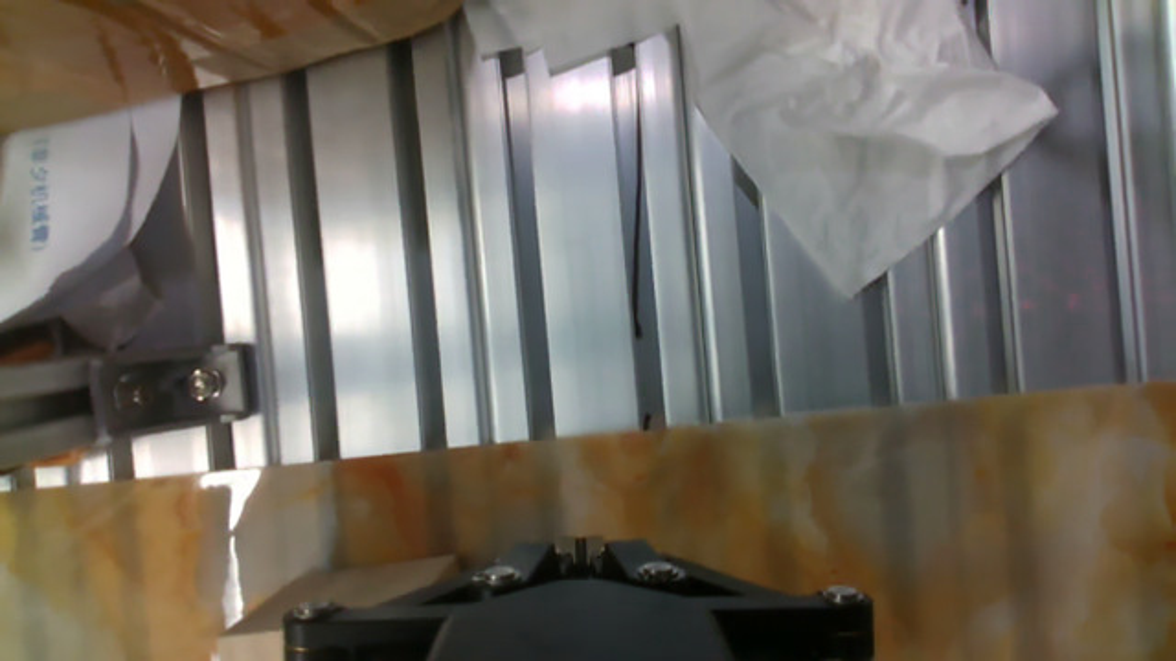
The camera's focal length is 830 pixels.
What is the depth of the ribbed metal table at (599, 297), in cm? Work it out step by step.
Real size ≈ 12.8 cm
Opposite edges: (577, 70), (612, 430)
Size in pixels = √((612 - 577)² + (430 - 70)²) = 362 px
Depth = focal length × real size / size in pixels = 830 × 12.8 / 362 = 29.3 cm
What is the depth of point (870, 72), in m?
0.28
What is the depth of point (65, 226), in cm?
30.0
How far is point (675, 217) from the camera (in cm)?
29.2
